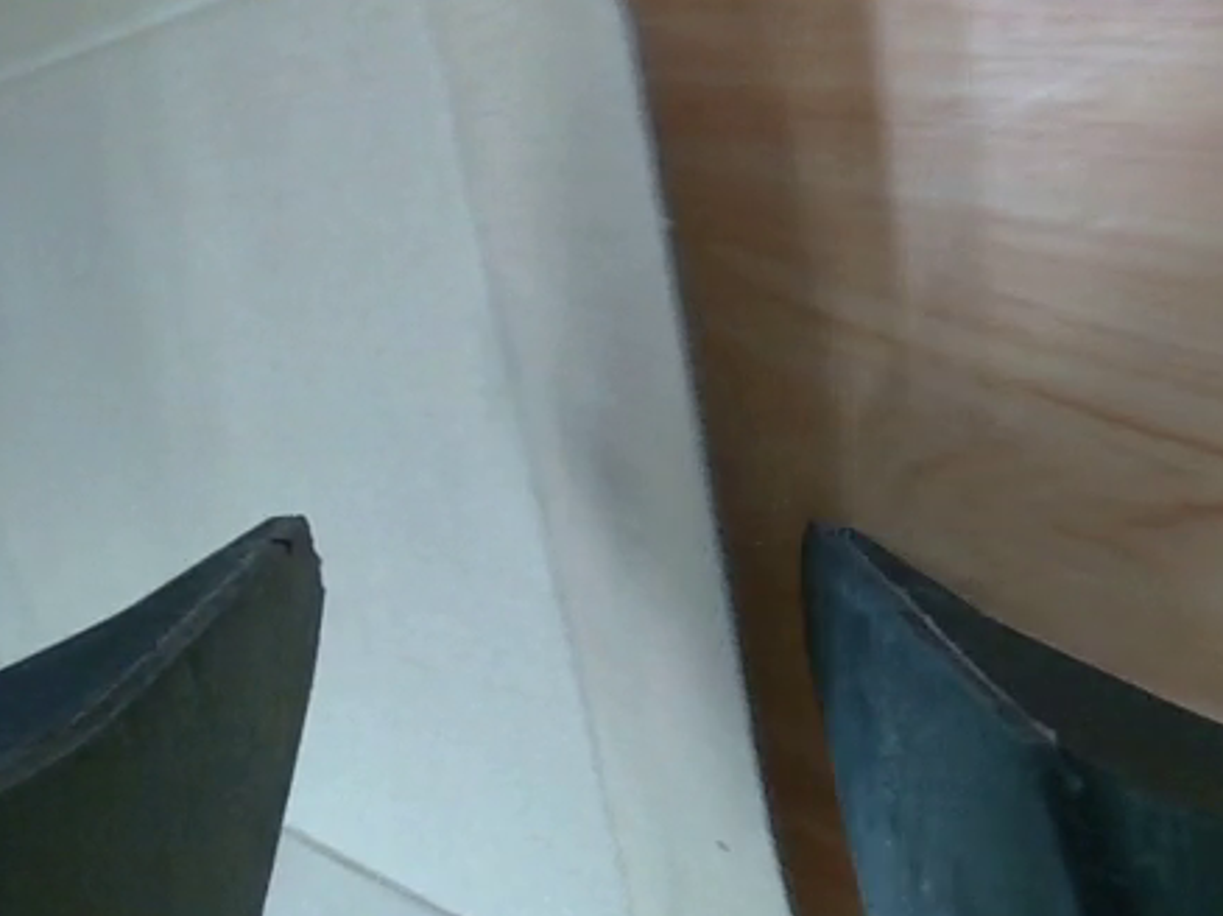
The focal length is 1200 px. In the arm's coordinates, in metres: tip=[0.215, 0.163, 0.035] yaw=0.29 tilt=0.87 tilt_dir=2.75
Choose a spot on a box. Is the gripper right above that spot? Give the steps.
Box: at (216, 258)
Going straight down, the gripper lands at: (665, 475)
Gap right in the picture ~ -0.105 m
Gap up in the picture ~ 0.014 m
Picture right, in the arm's axes = (cos(yaw), sin(yaw)) = (cos(0.29), sin(0.29)) = (0.958, 0.286)
Picture up, in the arm's axes = (-sin(yaw), cos(yaw)) = (-0.286, 0.958)
Move = gap right * picture right + gap up * picture up = -0.105 * (0.958, 0.286) + 0.014 * (-0.286, 0.958) = (-0.105, -0.017) m
Goal = tip + move = (0.215, 0.163) + (-0.105, -0.017) = (0.110, 0.146) m
Distance to move = sqrt((-0.105)**2 + (-0.017)**2) = 0.106 m
Lined up (within 0.02 m)? 0.106 >= 0.02, so no
